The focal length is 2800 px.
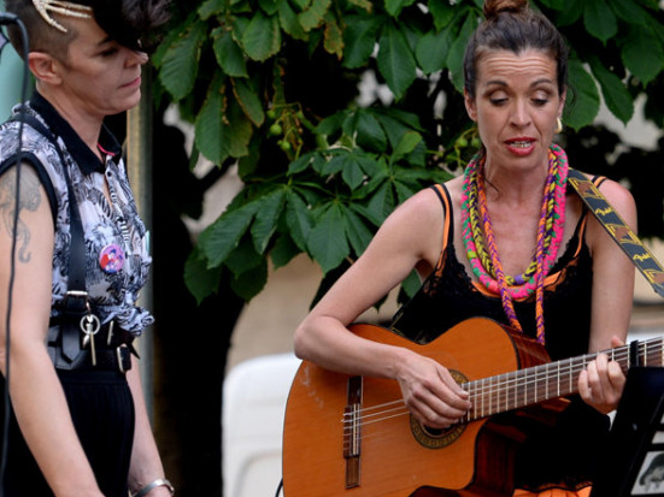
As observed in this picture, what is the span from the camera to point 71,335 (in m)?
5.60

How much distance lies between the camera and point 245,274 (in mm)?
10257

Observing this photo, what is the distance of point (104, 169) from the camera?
593cm

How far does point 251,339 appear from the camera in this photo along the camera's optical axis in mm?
26973

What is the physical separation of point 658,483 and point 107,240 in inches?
48.6

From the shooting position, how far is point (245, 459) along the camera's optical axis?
12.8 m

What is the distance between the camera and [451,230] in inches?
288

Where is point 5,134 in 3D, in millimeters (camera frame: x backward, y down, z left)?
(-5655, -231, 658)

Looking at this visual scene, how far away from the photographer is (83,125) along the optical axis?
19.3 ft

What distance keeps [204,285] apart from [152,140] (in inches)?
52.6

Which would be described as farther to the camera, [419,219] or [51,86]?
[419,219]

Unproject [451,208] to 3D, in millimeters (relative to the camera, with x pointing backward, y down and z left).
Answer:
(-7394, -105, -315)

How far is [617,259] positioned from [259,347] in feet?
65.8

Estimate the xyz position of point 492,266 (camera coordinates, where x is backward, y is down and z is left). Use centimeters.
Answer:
(-708, 5, -41)

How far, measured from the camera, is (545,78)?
7158mm

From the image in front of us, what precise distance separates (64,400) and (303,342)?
260 centimetres

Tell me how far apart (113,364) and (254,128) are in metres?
4.77

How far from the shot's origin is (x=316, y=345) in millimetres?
7796

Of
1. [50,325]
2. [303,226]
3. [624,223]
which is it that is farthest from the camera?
[303,226]

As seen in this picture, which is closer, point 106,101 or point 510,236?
point 106,101

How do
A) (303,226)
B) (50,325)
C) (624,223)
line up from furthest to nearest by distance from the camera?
(303,226) → (624,223) → (50,325)

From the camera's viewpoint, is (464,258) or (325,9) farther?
(325,9)

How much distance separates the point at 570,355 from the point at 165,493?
1.31 metres
